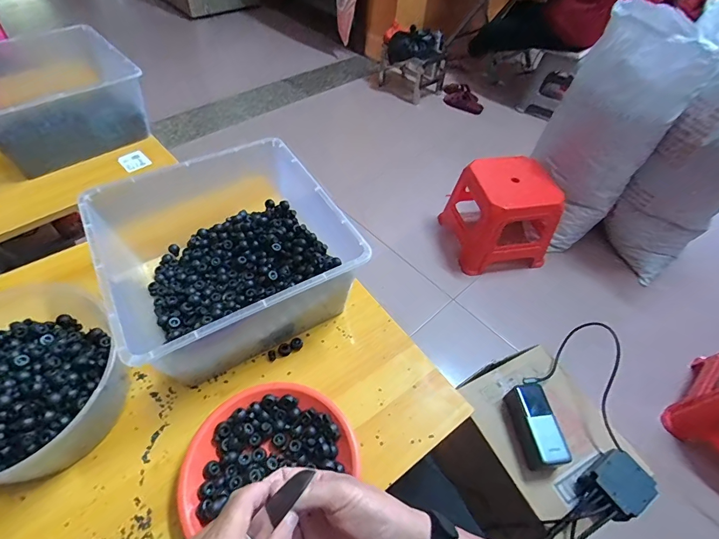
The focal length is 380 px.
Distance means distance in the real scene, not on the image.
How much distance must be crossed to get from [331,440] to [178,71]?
2668 mm

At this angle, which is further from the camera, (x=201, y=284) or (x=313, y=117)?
(x=313, y=117)

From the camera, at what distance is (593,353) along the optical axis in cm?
69.6

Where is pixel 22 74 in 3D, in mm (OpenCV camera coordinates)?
(-767, -445, 875)

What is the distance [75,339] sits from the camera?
0.495 m

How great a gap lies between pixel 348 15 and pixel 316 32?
22.3 cm

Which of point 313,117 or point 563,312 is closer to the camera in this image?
point 563,312

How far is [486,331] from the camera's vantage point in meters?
1.131

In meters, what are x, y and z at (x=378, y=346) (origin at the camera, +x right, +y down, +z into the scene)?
(0.028, 0.113, 0.565)

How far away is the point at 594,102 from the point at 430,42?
0.785 m

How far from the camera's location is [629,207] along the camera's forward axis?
118.5 cm

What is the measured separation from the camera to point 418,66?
1654 millimetres

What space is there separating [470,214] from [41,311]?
126.6 cm

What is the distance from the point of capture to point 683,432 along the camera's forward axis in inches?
36.85

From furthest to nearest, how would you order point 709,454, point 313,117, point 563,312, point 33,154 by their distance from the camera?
1. point 313,117
2. point 563,312
3. point 709,454
4. point 33,154

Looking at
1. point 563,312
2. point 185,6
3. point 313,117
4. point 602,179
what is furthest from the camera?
point 185,6

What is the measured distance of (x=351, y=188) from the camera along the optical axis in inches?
78.02

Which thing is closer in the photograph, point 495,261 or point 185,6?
point 495,261

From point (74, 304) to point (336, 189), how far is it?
153.4 cm

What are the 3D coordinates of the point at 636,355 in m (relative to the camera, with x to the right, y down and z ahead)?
(1.018, 0.316, 1.412)

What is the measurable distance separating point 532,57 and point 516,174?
0.854 m

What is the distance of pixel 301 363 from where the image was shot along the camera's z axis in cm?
54.1

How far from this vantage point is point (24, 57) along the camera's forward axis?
86.9 cm
